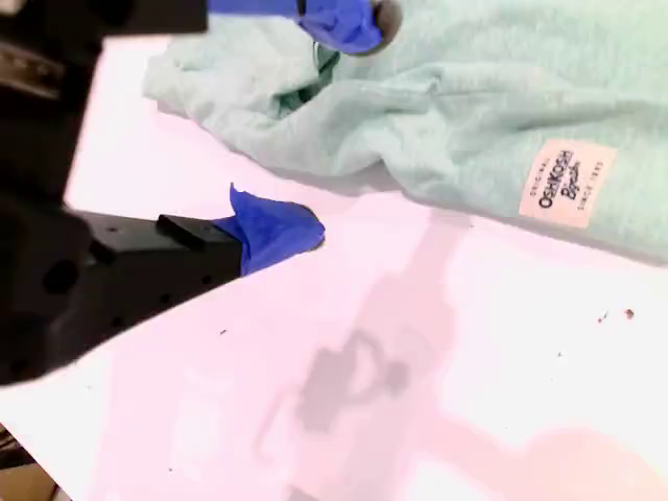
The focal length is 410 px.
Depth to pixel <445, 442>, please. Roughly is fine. Depth: 154 millimetres.
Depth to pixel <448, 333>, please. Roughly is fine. Depth: 159 millimetres.
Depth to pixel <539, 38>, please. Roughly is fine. Depth: 135 millimetres.
